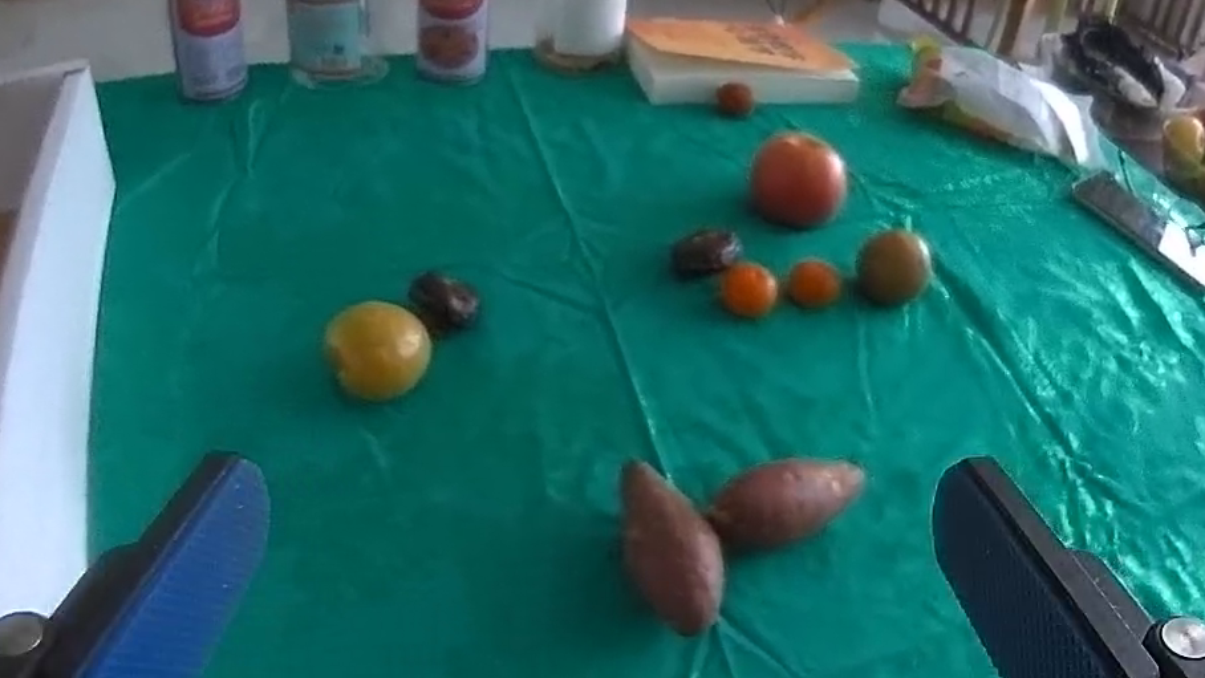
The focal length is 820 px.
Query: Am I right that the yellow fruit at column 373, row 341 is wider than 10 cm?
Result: No.
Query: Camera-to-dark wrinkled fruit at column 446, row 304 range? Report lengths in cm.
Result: It's about 43.0 cm away.
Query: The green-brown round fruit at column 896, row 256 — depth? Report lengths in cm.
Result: 48.6 cm, roughly.
